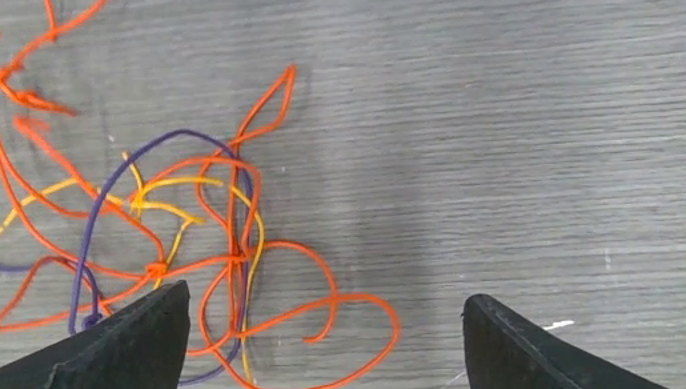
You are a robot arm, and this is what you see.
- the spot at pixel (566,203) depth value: 21.4 cm
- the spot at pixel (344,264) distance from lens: 22.1 cm
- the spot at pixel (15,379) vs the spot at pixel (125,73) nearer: The spot at pixel (15,379)
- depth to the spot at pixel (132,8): 22.8 cm
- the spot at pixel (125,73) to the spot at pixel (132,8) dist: 2.5 cm
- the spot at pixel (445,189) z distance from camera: 21.8 cm
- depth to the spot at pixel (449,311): 21.8 cm
